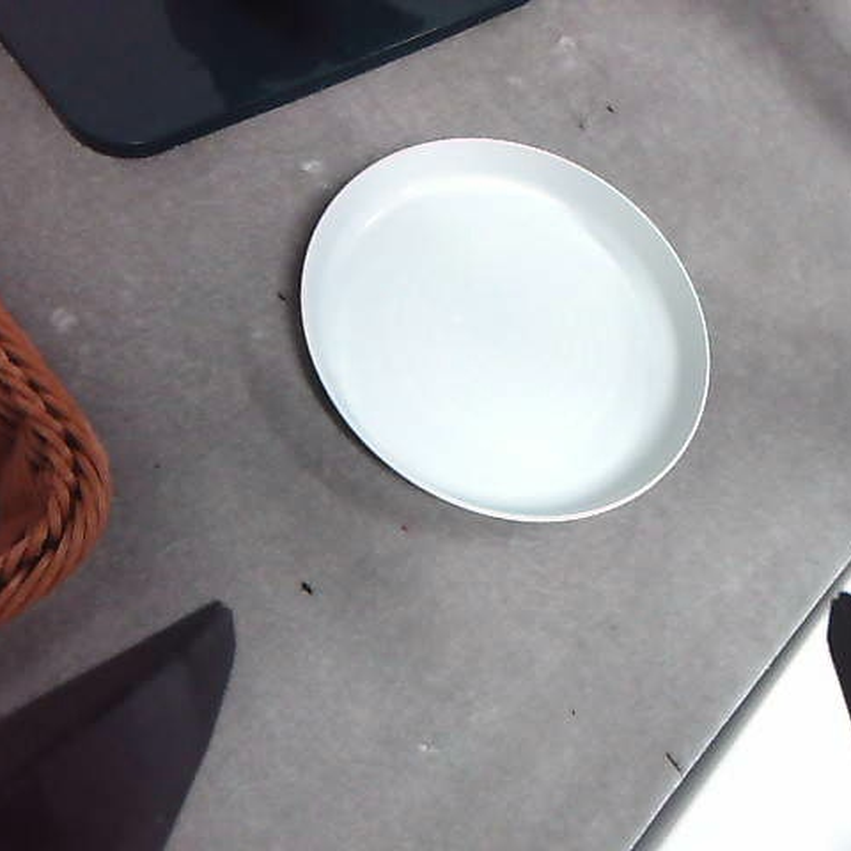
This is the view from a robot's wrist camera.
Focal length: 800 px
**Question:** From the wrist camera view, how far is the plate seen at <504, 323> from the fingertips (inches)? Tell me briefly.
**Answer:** approx 10.1 in

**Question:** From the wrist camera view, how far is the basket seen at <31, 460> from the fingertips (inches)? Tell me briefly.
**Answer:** approx 7.2 in

